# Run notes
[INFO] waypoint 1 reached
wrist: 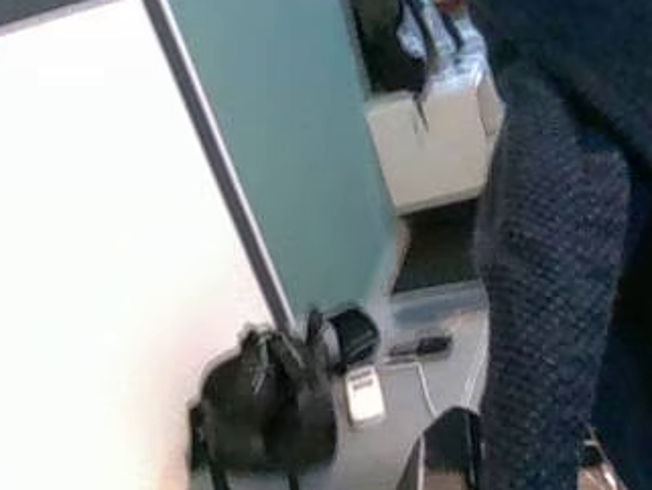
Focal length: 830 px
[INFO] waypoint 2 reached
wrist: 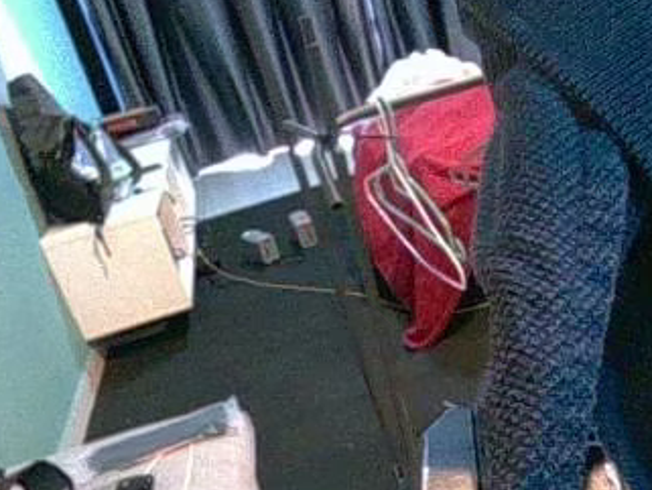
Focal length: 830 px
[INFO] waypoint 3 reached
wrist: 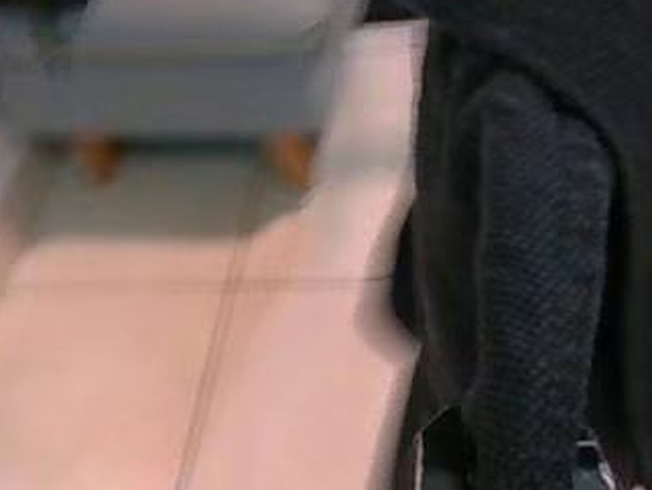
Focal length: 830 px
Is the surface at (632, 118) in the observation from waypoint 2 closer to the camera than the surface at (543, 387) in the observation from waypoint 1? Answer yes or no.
no
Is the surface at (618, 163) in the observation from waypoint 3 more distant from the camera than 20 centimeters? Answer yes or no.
no
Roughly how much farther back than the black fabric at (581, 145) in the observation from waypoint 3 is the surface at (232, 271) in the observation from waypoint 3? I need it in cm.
approx. 102.6 centimeters
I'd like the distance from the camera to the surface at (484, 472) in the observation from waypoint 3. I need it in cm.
approx. 7.4 centimeters
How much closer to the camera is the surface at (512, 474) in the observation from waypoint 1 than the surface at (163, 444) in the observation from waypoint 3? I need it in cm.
89.4 centimeters
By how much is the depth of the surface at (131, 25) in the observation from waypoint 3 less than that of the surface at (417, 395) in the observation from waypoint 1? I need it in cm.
17.5 centimeters
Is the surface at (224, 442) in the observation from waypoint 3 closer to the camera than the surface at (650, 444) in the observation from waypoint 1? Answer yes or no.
no
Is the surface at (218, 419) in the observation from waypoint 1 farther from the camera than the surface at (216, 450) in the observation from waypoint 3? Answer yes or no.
yes
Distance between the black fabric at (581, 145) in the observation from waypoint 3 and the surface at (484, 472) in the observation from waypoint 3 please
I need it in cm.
approx. 3.6 centimeters
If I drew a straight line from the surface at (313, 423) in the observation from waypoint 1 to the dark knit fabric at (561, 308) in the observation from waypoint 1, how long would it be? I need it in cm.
approx. 104.0 centimeters
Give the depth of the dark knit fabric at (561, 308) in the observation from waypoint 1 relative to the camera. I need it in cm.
approx. 7.3 centimeters
